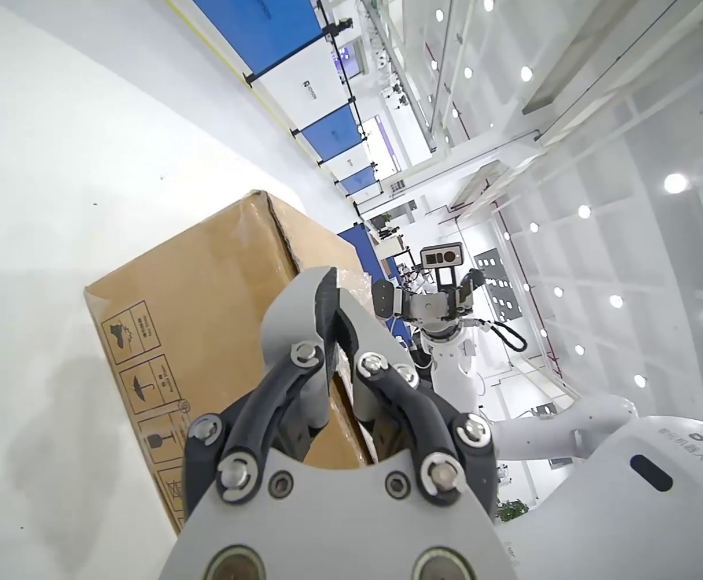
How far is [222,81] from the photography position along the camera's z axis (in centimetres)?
252.1

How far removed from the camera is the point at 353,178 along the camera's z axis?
21.655 feet

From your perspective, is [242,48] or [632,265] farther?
[632,265]

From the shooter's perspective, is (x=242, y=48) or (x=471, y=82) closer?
(x=242, y=48)

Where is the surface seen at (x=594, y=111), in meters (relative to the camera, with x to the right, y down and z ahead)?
(3.846, -2.818, 4.218)

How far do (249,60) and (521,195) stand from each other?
21.102 ft

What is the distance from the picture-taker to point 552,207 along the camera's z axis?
5.888 m

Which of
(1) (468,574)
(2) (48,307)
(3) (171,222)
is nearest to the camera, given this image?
(1) (468,574)

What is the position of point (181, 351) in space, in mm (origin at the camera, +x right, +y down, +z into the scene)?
(-112, 41, 175)

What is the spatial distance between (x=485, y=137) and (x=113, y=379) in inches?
277.46

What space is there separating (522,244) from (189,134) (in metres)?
8.443

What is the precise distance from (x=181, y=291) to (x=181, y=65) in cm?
263.1

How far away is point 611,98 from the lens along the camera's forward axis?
12.487ft

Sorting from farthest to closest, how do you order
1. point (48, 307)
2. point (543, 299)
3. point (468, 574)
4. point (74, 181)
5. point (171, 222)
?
point (543, 299) > point (171, 222) > point (74, 181) > point (48, 307) > point (468, 574)

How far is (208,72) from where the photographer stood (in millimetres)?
2265

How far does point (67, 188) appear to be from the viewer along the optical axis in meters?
0.204

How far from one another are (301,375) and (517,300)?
9.059 metres

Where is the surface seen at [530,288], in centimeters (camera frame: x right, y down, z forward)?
(489.9, -4.9, 765.0)

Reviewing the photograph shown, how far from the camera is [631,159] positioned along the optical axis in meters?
3.884

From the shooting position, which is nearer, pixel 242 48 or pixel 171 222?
pixel 171 222

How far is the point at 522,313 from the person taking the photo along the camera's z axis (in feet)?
25.664

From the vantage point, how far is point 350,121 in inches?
186.79

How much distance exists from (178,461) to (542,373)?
9002 mm
